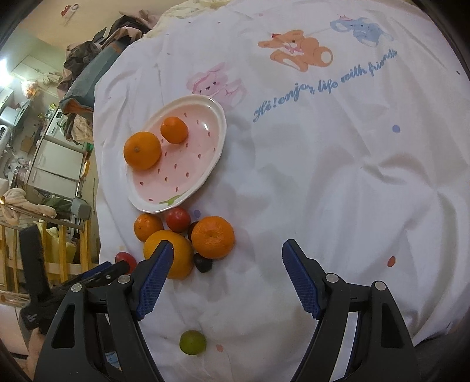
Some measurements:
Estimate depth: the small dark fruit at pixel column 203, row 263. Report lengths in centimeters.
I'd say 18.9 centimeters.
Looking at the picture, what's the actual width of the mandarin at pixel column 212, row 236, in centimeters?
4.5 centimeters, roughly.
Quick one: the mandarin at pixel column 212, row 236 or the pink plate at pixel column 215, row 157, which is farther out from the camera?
The pink plate sits farther back.
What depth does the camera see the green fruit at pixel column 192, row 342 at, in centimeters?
Roughly 15.0 centimeters from the viewpoint.
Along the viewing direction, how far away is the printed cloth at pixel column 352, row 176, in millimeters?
The camera is 148 millimeters from the printed cloth at pixel column 352, row 176.
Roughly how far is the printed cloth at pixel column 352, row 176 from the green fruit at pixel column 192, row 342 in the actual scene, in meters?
Roughly 0.245 meters in a straight line.
